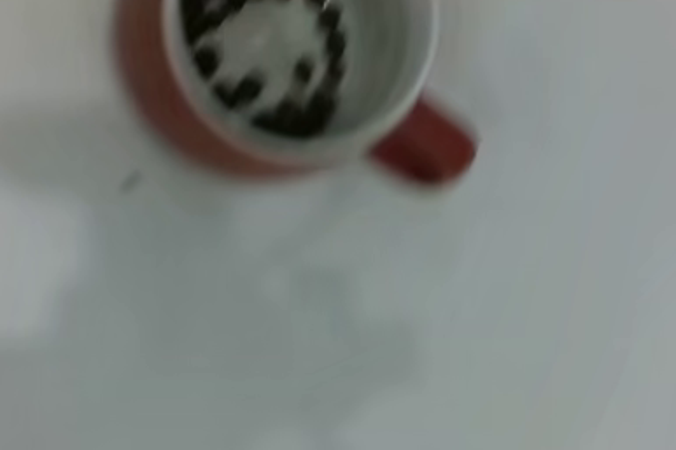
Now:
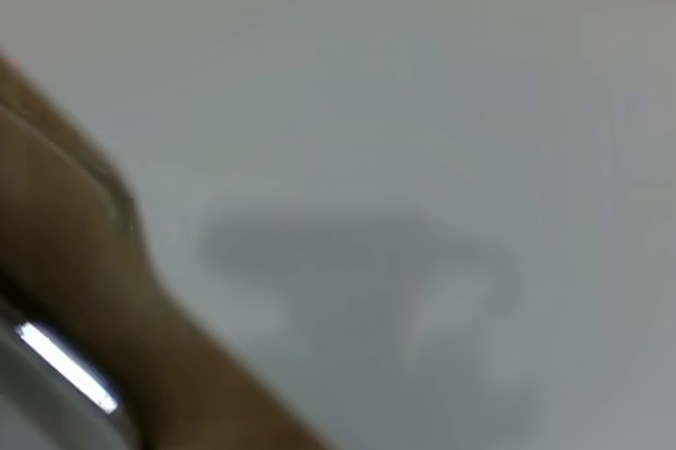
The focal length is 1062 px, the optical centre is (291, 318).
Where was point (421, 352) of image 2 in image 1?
out of view
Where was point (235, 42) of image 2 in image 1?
out of view
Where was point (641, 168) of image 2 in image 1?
out of view
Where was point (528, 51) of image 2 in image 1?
out of view
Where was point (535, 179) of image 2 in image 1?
out of view
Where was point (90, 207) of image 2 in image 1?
out of view
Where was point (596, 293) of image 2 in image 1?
out of view
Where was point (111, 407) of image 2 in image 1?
out of view
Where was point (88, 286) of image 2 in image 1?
out of view
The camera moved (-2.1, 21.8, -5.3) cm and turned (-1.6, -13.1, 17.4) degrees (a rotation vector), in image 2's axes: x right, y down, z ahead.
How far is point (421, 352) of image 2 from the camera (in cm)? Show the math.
Same point in image 1: out of view, so can't triangulate
Depth ≈ 46.8 cm
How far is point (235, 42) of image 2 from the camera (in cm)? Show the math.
Same point in image 1: out of view, so can't triangulate
Depth ≈ 44.6 cm
